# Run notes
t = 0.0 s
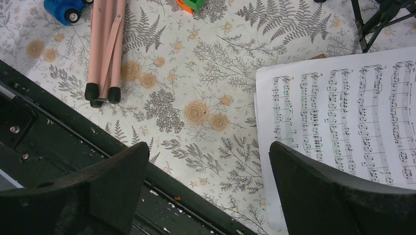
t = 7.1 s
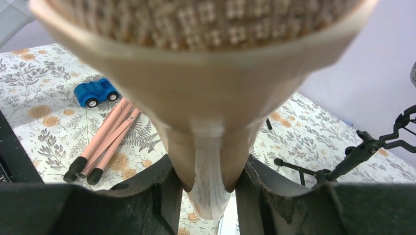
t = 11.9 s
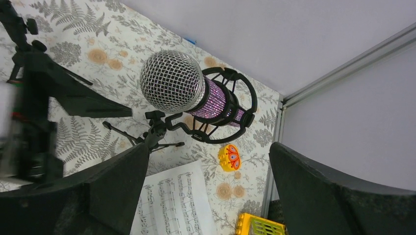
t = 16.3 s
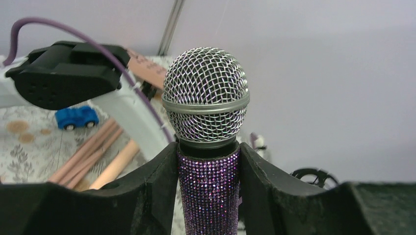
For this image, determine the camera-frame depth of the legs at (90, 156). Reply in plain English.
494 mm.
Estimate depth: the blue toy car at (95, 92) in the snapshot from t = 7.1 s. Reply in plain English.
Approximately 485 mm.
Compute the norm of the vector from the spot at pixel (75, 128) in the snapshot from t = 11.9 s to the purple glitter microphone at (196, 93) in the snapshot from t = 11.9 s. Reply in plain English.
approx 355 mm
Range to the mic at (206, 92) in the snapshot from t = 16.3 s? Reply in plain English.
104 mm or so.
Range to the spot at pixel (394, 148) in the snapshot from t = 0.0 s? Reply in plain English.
Around 304 mm.
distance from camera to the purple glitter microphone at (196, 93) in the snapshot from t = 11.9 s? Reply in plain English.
Maybe 168 mm.
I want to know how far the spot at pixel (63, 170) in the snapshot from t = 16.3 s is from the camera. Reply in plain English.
About 426 mm.
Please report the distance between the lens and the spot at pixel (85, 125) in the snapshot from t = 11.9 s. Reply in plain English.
Approximately 423 mm.
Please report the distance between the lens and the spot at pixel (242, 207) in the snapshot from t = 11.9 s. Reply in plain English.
Its depth is about 506 mm.
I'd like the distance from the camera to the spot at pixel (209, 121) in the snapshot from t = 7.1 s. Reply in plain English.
Depth: 55 mm.
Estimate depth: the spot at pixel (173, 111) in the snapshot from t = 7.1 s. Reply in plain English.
Maybe 52 mm.
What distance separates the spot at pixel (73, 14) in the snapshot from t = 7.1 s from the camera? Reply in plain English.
That's 39 mm.
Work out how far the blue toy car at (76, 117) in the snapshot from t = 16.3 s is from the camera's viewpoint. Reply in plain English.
It's 541 mm away.
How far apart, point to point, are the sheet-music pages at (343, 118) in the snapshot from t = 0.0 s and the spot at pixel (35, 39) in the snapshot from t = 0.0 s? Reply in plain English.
Around 586 mm.
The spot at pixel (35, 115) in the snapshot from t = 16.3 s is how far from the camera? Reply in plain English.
I'd say 535 mm.
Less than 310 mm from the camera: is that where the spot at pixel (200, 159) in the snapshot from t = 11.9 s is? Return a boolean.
false
